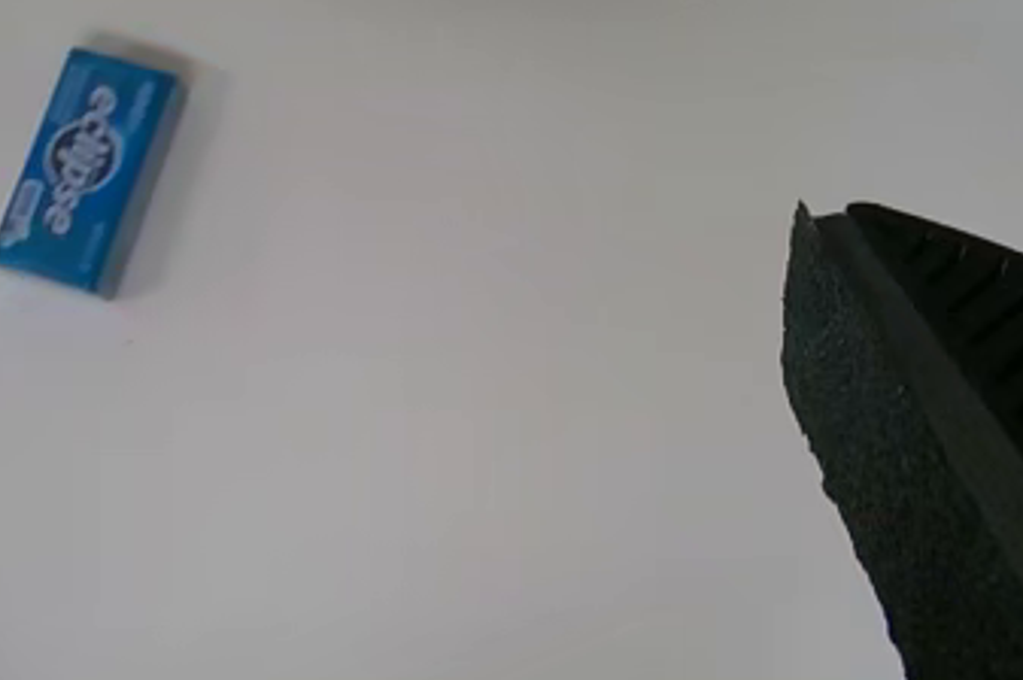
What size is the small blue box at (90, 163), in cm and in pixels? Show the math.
Physical size: about 7.3 cm
Edge pixels: (49, 277), (126, 65)
Size in the image = sqrt((126 - 49)^2 + (277 - 65)^2) = 226 px
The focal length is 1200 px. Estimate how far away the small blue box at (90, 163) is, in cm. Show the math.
Distance from the camera = focal length * physical size / size in the image = 1200 * 7.3 / 226 = 38.8 cm
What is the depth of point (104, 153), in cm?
38.6
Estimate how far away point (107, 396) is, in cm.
38.7
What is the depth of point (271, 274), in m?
0.40
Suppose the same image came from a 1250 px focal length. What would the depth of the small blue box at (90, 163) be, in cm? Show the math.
Distance from the camera = focal length * physical size / size in the image = 1250 * 7.3 / 226 = 40.4 cm
